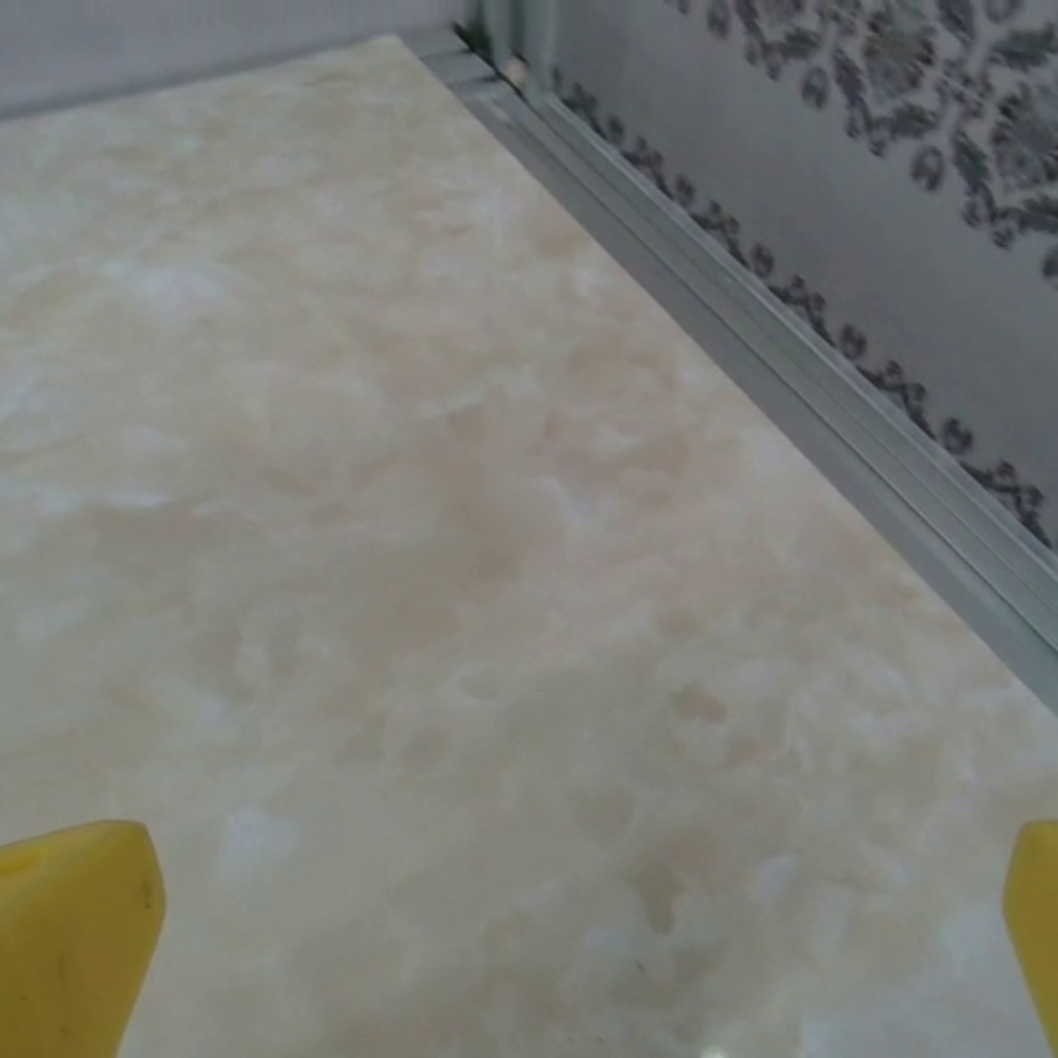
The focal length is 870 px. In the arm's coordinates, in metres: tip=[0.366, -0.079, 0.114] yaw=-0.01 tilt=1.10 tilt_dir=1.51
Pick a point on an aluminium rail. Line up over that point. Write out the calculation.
Aluminium rail: pixel (913, 508)
Spot straight below the gripper: (536, 1018)
Offset right in the image ≈ 0.113 m
Offset up in the image ≈ 0.141 m
Image right, in the arm's axes = (cos(yaw), sin(yaw)) = (cos(-0.01), sin(-0.01)) = (1.000, -0.010)
Image up, in the arm's axes = (-sin(yaw), cos(yaw)) = (0.010, 1.000)
Move = offset right · image right + offset up · image up = 0.113 · (1.000, -0.010) + 0.141 · (0.010, 1.000) = (0.114, 0.140) m
Target = tip + move = (0.366, -0.079) + (0.114, 0.140) = (0.480, 0.061) m
Length of the move = √(0.114² + 0.140²) = 0.181 m
Lined up before the move (within 0.02 m)? 0.181 ≥ 0.02, so no
